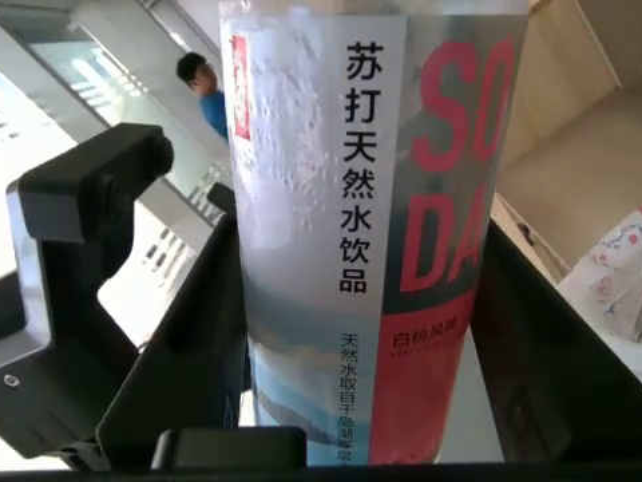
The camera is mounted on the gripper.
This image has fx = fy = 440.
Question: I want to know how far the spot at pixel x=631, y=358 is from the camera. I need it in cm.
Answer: 45.4cm

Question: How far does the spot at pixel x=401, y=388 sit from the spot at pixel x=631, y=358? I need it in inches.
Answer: 18.9in

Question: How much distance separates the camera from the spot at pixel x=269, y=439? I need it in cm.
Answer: 6.2cm

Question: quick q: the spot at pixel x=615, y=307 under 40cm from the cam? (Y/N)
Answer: N

